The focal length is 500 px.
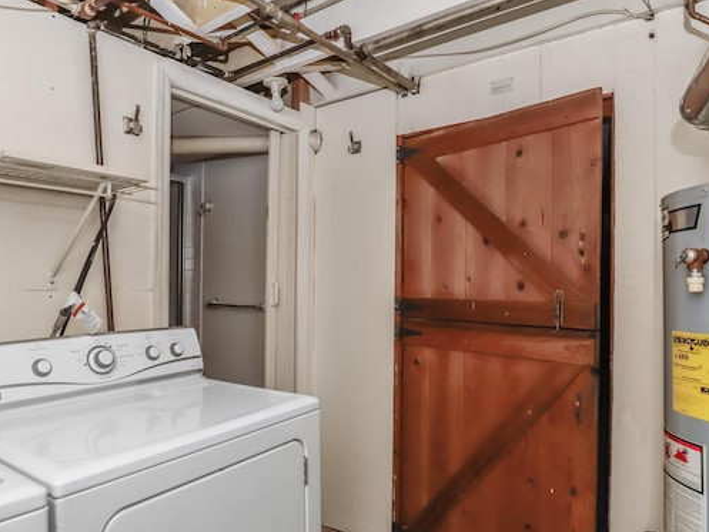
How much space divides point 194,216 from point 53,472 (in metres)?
3.15

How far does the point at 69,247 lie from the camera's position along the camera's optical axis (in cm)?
170

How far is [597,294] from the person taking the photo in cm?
189

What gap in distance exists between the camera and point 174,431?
3.82 feet

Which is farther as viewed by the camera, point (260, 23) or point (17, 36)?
point (260, 23)

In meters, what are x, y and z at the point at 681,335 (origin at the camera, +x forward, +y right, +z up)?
(1.49, 0.96, -0.21)

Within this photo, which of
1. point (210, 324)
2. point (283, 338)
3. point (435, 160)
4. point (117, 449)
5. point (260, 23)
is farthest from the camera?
point (210, 324)

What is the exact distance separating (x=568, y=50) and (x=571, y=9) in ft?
0.49

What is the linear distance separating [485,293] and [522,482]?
0.80 m

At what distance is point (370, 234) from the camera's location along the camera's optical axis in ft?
8.64

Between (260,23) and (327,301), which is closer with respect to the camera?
(260,23)

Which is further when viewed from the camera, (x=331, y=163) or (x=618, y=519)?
(x=331, y=163)

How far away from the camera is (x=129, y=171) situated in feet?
6.56

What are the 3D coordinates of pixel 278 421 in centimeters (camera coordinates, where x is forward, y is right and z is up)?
(137, -21, -43)

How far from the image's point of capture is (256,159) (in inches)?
138

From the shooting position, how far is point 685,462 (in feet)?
4.78

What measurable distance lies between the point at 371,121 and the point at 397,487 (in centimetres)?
187

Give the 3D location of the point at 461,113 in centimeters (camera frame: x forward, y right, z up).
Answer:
(237, 49, 71)

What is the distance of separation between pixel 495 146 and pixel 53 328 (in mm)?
1862

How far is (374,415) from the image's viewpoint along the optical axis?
8.51 ft

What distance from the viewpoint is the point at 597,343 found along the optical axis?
1.89 metres

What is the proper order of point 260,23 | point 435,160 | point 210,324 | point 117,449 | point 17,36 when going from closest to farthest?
point 117,449 < point 17,36 < point 260,23 < point 435,160 < point 210,324

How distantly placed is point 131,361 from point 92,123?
0.93 metres
